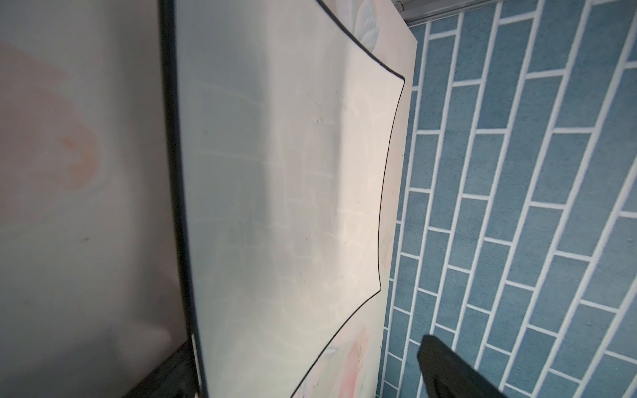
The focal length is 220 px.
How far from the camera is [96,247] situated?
0.068m

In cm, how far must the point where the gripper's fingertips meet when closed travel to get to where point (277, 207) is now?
6.7

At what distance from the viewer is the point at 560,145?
28.3 centimetres

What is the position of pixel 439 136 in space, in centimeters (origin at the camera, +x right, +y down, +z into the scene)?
(20.3, -11.4, 35.2)

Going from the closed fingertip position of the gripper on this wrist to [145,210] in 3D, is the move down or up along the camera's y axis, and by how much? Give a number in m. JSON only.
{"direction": "up", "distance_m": 0.052}

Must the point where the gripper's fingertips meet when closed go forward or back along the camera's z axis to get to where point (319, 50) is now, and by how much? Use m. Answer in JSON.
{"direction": "forward", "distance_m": 0.039}

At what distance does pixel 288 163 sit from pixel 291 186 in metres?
0.014

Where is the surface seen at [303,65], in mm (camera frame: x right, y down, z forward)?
(-5, -77, 125)

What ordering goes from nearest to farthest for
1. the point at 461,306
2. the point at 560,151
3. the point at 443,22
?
the point at 560,151
the point at 443,22
the point at 461,306

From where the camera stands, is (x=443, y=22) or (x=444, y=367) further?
(x=443, y=22)

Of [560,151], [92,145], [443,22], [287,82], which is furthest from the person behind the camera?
[443,22]

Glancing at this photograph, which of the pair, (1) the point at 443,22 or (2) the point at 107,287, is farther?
(1) the point at 443,22

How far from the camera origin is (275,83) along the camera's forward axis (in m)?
0.112

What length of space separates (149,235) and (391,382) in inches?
24.90

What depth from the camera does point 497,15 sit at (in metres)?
0.284

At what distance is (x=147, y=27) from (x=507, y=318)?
0.519m

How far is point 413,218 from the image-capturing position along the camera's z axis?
0.405 meters

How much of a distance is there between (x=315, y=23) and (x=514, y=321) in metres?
0.479

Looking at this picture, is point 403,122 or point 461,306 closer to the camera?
point 403,122

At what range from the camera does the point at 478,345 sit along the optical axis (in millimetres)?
396

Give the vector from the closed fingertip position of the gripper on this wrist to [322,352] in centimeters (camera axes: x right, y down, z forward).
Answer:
(1.2, 8.1, 13.1)

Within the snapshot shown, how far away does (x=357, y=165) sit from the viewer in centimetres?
20.6

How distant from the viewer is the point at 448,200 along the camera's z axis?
368 millimetres

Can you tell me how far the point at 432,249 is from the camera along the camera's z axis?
399 millimetres

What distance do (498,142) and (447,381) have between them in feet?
1.161

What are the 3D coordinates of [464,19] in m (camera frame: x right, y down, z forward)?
(0.208, -0.245, 0.302)

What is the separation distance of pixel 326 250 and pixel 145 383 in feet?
0.454
